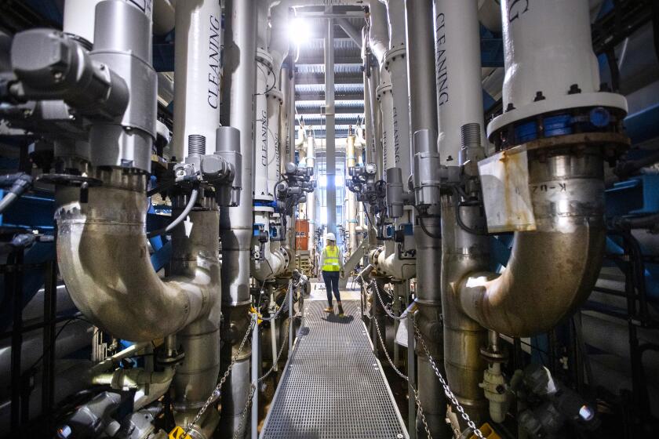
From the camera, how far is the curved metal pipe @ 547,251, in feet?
Approx. 6.0 feet.

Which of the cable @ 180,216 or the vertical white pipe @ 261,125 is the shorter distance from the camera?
The cable.

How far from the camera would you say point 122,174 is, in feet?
Approx. 6.2 feet.

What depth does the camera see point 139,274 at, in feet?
Approx. 6.5 feet.

